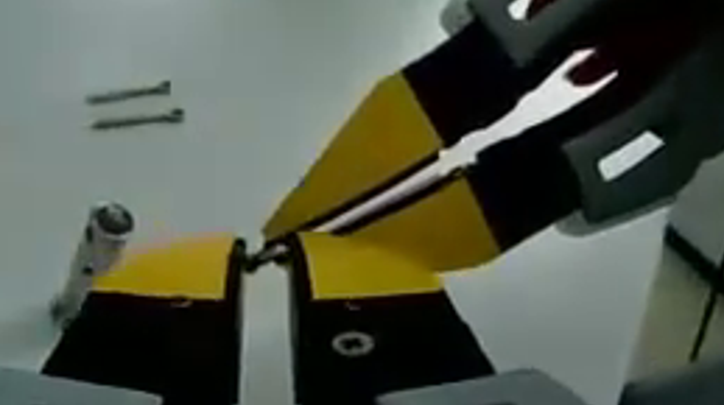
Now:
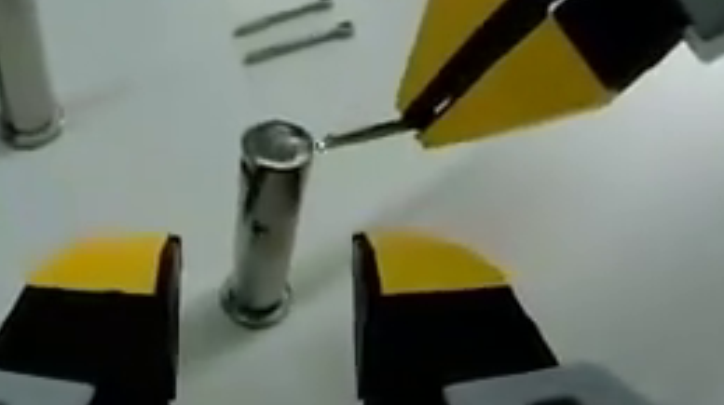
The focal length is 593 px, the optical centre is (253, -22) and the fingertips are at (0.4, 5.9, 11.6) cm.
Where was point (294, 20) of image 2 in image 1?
[138, 99]
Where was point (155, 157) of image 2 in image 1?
[16, 196]
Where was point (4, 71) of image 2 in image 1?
out of view
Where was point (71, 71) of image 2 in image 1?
out of view
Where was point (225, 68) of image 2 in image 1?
[77, 129]
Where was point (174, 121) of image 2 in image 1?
[36, 170]
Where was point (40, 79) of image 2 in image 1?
out of view
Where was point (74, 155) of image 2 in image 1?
out of view
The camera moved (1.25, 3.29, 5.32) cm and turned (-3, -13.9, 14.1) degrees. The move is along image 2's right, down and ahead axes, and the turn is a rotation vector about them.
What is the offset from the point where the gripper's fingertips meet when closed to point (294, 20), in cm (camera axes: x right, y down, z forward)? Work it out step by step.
Same point in image 1: (138, 99)
Lens distortion: too large to triangulate
Depth ≈ 26.2 cm
Right of the camera = (x − centre x) × depth ÷ focal length = (294 − 253) × 26.2 ÷ 593 = 1.8 cm
Down from the camera = (y − centre y) × depth ÷ focal length = (20 − (-22)) × 26.2 ÷ 593 = 1.9 cm
From the fingertips = (right, down, depth) − fingertips = (1.8, 1.9, 26.2) − (0.4, 5.9, 11.6) = (1.4, -4.0, 14.6) cm
Would the fingertips close on that exact spot? no
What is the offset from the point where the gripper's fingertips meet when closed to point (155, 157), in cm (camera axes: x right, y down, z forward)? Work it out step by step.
Same point in image 1: (16, 196)
Lens distortion: too large to triangulate
Depth ≈ 18.5 cm
Right of the camera ≈ -3.2 cm
Down from the camera ≈ 5.8 cm
From the fingertips = (right, down, depth) − fingertips = (-3.2, 5.8, 18.5) − (0.4, 5.9, 11.6) = (-3.6, -0.1, 6.9) cm
Would the fingertips close on that exact spot? no
